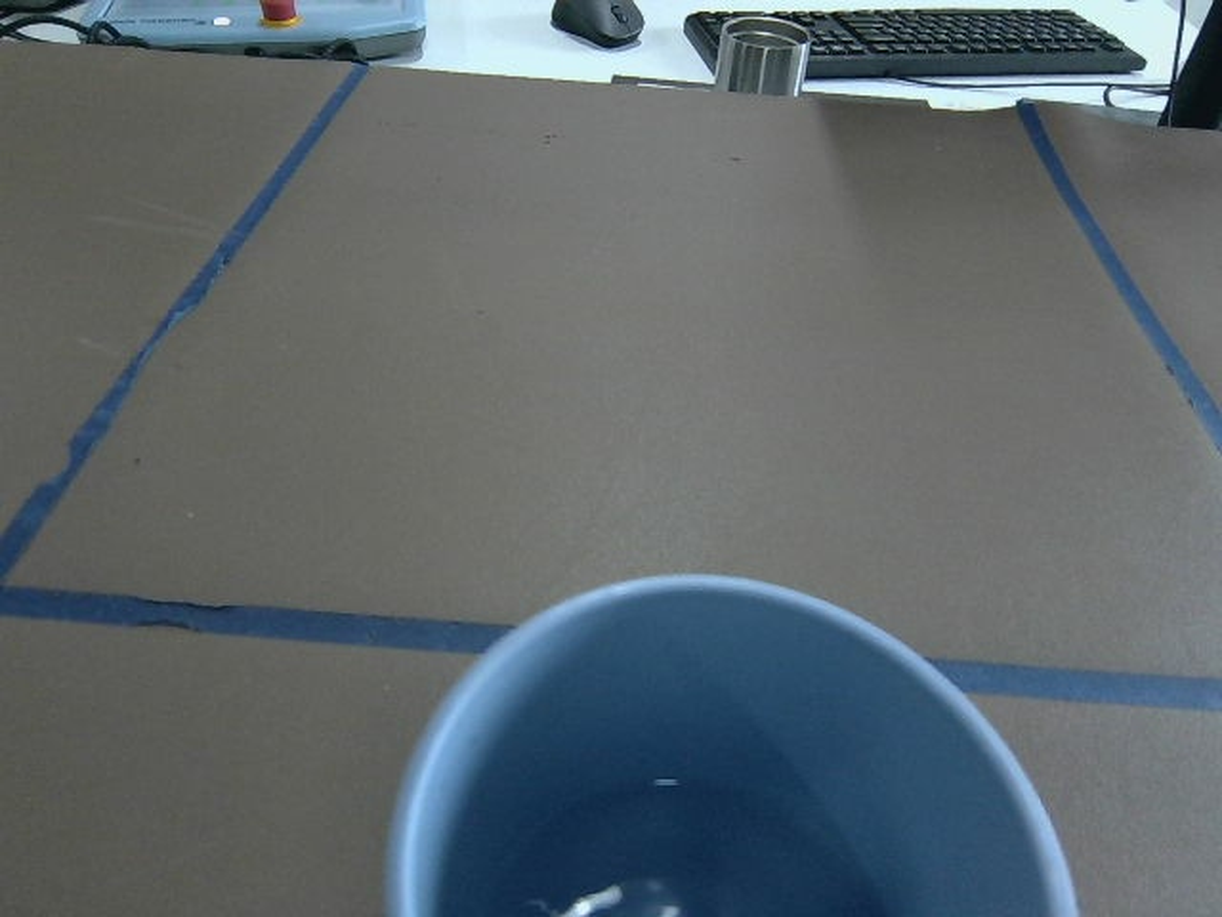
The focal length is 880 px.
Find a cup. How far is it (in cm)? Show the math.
Pixel: (760, 52)
Endpoints: (718, 51), (806, 59)
Size in pixels = √((806 - 718)² + (59 - 51)²) = 88 px
Real size ≈ 5.5 cm
Distance = focal length × real size / size in pixels = 880 × 5.5 / 88 = 55.0 cm
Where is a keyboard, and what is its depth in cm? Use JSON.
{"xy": [867, 42], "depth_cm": 84.0}
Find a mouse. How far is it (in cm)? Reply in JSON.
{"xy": [613, 29], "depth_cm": 84.5}
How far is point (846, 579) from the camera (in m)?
0.268
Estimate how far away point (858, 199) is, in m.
0.443
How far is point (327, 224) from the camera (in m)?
0.401
